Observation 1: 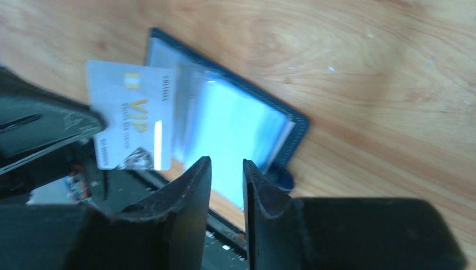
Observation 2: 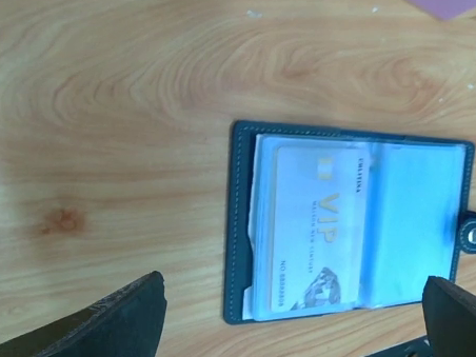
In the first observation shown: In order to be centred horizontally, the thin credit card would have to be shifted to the right.
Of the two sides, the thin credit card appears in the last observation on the right.
